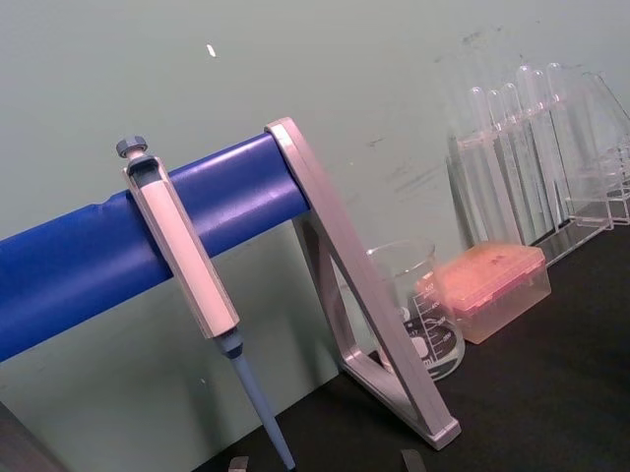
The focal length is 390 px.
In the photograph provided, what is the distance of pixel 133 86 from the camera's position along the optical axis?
402 mm

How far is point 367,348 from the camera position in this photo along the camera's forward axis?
0.493 m

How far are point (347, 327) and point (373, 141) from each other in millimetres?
243

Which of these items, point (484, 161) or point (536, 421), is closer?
point (536, 421)

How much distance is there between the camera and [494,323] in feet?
1.511

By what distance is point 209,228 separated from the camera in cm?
26.9

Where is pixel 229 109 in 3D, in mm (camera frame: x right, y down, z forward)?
(-99, -138, 442)

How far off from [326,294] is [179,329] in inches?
6.66

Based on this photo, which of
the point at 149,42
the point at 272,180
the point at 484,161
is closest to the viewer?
the point at 272,180

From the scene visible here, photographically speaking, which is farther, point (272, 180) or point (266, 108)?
point (266, 108)

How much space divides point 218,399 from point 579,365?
0.392 metres

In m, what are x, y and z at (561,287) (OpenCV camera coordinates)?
(0.314, 0.074, 0.493)

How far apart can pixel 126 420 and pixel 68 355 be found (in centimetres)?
9.6

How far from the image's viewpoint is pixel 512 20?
58.0cm

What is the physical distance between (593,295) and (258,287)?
1.320 ft

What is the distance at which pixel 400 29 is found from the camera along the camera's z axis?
0.513 m

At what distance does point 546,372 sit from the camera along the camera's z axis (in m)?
0.386

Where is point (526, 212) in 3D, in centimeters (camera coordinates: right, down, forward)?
(32.2, -2.7, 59.3)

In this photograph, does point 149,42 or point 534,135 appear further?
point 534,135

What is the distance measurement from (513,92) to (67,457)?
73.0 cm

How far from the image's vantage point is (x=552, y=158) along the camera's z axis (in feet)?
1.966

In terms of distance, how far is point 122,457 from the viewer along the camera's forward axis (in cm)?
42.3

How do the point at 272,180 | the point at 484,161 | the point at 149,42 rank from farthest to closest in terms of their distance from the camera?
the point at 484,161, the point at 149,42, the point at 272,180
